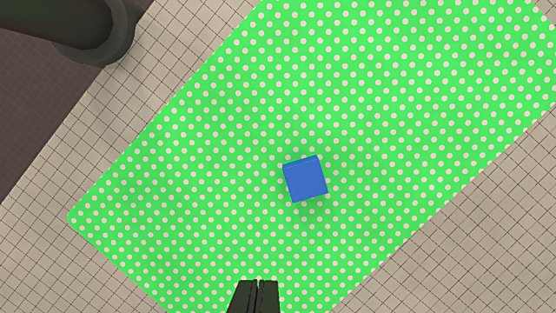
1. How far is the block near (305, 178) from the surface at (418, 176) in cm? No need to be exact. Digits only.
14
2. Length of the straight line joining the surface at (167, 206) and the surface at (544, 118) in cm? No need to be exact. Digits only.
44
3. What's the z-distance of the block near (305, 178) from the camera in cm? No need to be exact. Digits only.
36
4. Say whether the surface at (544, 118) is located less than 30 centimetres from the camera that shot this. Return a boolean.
false
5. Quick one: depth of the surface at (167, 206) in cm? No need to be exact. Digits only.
40
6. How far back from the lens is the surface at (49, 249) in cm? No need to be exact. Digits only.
41
